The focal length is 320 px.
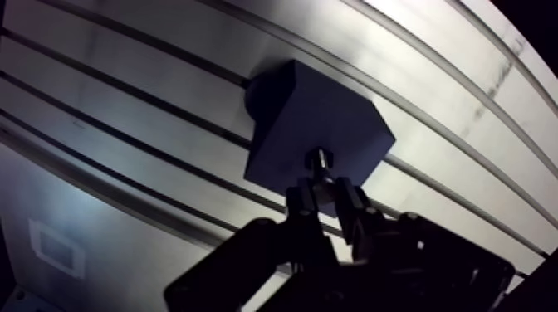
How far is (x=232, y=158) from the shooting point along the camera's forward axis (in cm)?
29.0

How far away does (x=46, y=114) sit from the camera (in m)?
0.278

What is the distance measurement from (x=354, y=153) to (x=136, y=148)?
20.4 cm

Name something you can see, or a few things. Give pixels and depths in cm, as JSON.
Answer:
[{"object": "dark blue block", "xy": [320, 124], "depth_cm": 19.3}]

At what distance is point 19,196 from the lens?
1.065 feet

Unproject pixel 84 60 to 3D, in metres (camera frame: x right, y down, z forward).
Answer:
(-0.167, -0.091, 0.246)

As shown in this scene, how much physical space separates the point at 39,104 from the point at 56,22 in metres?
0.095

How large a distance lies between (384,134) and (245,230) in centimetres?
11.5

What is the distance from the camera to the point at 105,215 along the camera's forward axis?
1.062 ft

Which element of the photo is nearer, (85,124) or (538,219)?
(85,124)

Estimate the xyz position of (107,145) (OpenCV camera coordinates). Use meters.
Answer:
(-0.160, -0.014, 0.292)

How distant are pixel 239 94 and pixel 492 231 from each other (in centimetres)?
34.3

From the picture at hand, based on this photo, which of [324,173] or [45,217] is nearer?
[324,173]

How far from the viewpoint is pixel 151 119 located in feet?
0.899

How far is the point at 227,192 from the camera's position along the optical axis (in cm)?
31.1

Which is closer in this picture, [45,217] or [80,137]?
[80,137]

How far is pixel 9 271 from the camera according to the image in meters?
0.429

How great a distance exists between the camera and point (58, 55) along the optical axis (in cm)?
24.7
